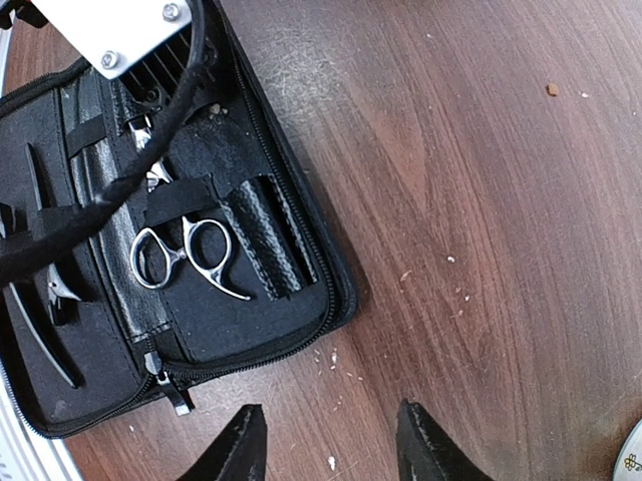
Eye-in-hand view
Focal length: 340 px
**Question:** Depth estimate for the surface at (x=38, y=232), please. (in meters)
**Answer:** 0.144 m

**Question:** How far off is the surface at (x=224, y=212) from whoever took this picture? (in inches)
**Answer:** 6.1 in

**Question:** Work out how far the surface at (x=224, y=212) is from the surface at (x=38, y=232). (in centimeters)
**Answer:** 11.5 cm

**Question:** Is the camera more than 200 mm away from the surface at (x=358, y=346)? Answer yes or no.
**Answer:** no

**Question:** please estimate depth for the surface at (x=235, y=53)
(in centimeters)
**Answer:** 15.7 cm

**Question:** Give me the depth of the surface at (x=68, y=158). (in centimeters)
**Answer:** 16.2 cm

